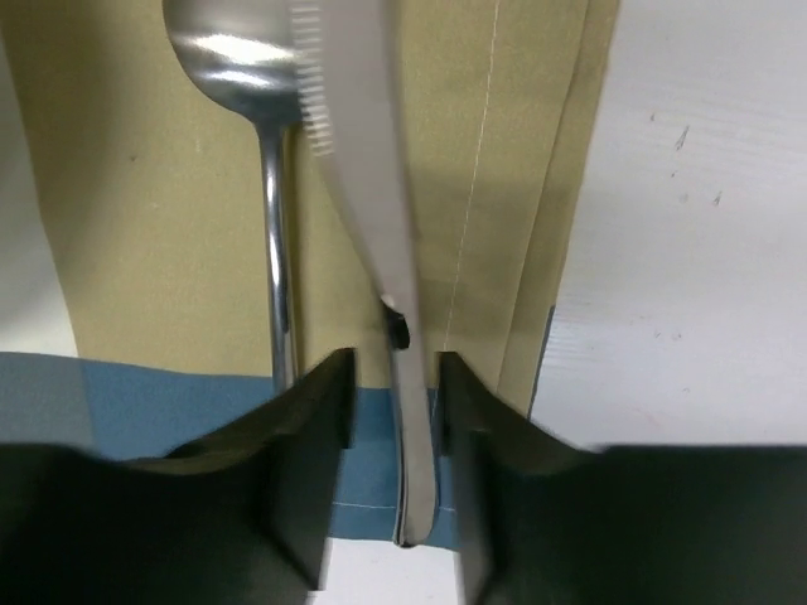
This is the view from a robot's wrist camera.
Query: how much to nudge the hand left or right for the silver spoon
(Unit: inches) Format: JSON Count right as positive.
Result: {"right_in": -1.5}
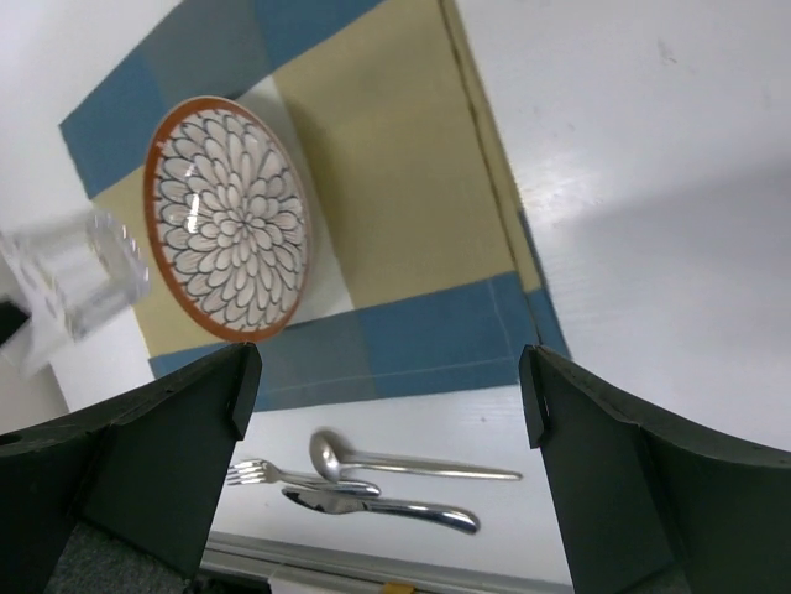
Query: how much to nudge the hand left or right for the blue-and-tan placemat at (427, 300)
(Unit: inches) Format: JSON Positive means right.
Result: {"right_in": 0.8}
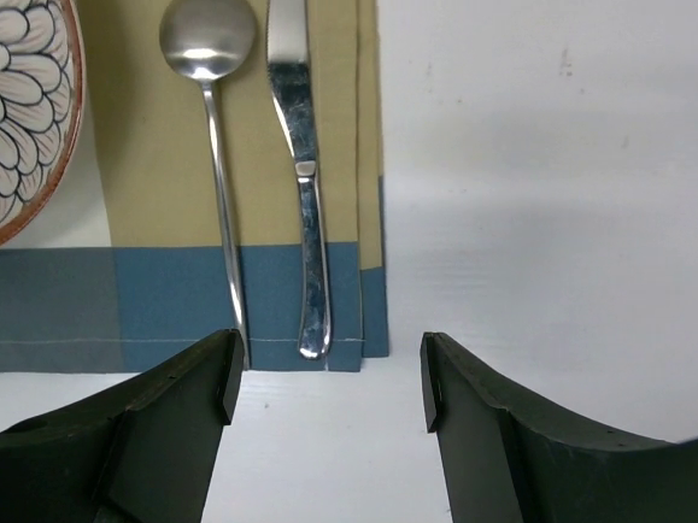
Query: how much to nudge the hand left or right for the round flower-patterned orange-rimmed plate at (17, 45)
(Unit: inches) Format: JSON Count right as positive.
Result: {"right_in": -6.5}
